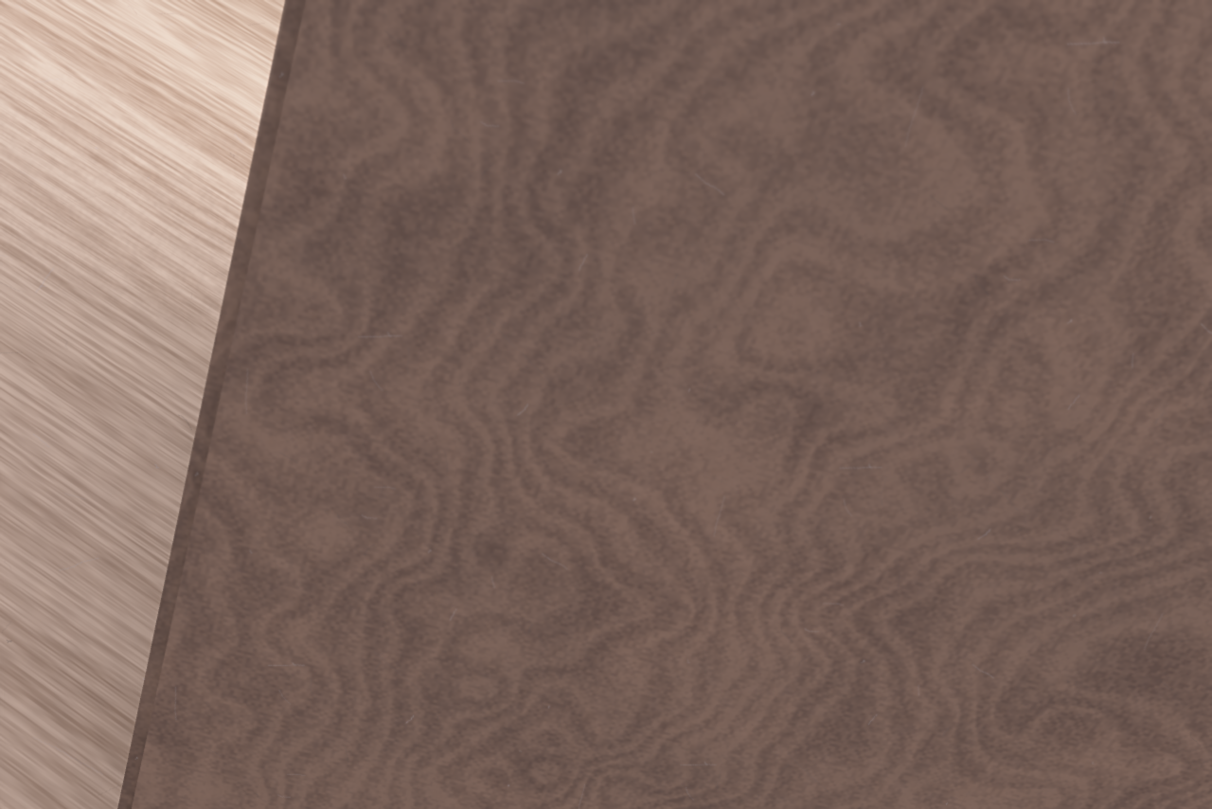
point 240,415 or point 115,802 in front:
Point 240,415
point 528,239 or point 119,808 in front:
Point 528,239
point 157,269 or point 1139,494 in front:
Point 1139,494
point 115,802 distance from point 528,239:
355 mm
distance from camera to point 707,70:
266 mm
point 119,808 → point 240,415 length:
132 mm
